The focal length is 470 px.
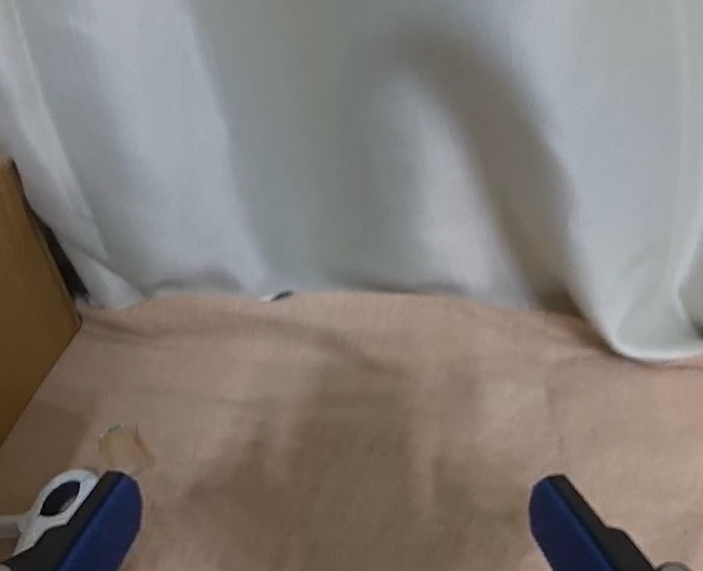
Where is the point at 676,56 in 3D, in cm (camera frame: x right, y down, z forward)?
(13.8, -10.3, 14.6)

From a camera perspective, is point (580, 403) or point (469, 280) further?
point (469, 280)

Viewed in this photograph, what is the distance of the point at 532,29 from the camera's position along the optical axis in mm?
145

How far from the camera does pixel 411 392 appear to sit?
0.858 feet

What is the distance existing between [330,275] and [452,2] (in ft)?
0.649

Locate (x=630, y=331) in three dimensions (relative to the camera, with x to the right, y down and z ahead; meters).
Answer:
(0.164, 0.023, 0.238)

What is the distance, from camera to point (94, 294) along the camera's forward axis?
1.095 feet

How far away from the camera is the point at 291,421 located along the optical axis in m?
0.253

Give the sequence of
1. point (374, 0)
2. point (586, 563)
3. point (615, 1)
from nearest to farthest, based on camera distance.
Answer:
point (586, 563) < point (615, 1) < point (374, 0)

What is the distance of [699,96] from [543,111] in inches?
3.57

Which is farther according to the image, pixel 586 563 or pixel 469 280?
pixel 469 280

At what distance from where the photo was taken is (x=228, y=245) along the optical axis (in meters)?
0.305

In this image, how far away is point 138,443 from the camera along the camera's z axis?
0.243 meters

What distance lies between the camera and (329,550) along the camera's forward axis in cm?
18.9

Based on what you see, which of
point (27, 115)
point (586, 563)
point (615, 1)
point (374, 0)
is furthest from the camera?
point (27, 115)

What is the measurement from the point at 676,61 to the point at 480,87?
0.304 ft

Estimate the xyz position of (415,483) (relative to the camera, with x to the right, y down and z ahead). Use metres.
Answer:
(0.032, 0.097, 0.213)

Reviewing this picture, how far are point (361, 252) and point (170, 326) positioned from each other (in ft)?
0.480

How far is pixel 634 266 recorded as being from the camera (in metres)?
0.210

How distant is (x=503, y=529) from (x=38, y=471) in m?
0.274

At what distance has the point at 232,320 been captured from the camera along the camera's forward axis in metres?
0.303

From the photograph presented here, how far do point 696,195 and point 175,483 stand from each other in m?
0.321

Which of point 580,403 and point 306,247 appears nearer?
point 580,403
